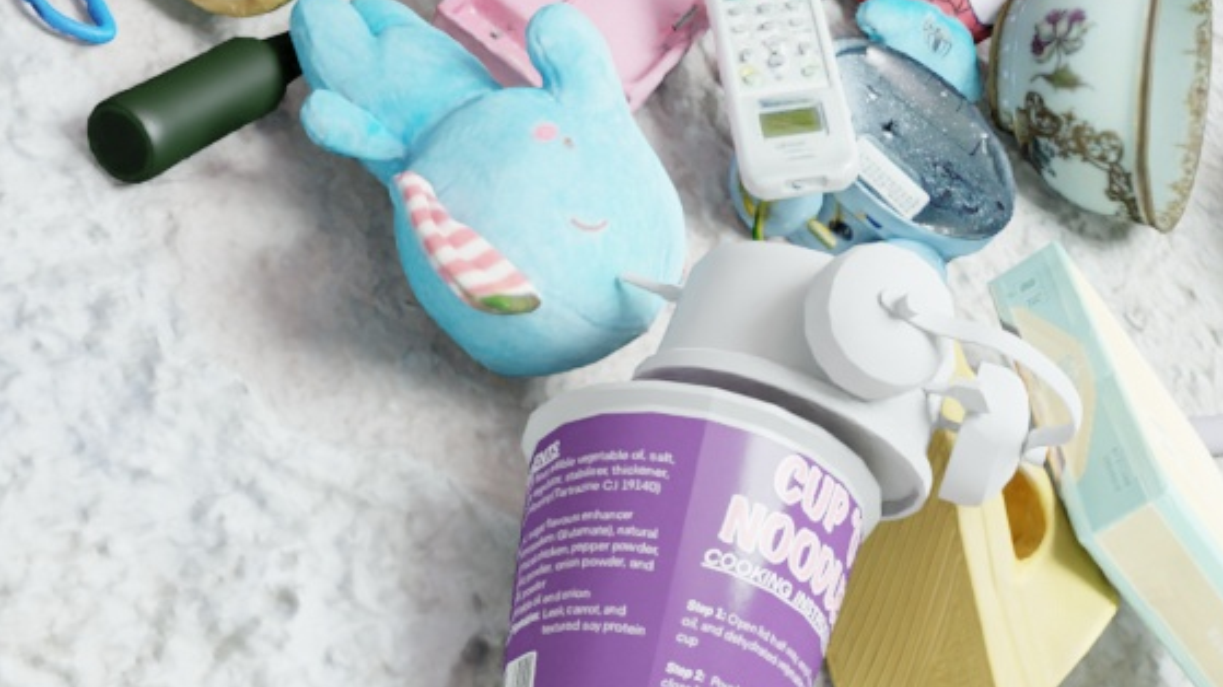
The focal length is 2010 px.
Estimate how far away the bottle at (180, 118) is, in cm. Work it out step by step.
Edge pixels: (91, 155), (296, 51)
Actual span ≈ 8.5 cm
Span in pixels = √((296 - 91)² + (155 - 51)²) = 230 px
Distance from the camera = focal length · actual span / span in pixels = 2010 · 8.5 / 230 = 74.3 cm
